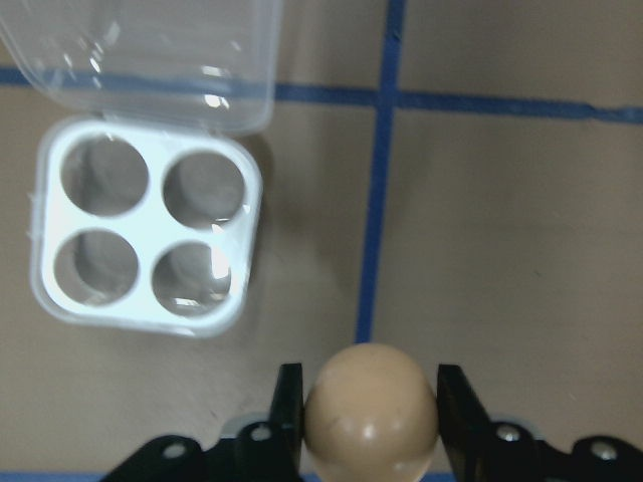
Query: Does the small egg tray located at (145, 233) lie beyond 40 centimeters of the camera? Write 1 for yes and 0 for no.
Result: 0
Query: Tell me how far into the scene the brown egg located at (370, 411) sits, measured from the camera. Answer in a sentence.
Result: The camera is 13.0 centimeters from the brown egg located at (370, 411).
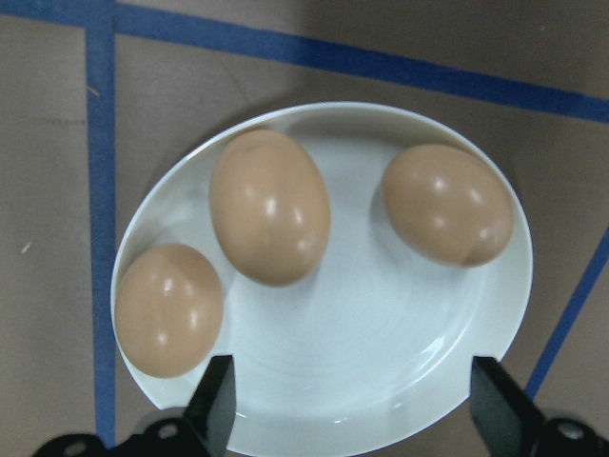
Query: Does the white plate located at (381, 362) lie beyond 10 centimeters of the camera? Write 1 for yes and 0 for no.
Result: 1
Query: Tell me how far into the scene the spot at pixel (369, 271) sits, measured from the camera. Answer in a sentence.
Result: The camera is 20.4 centimeters from the spot at pixel (369, 271).
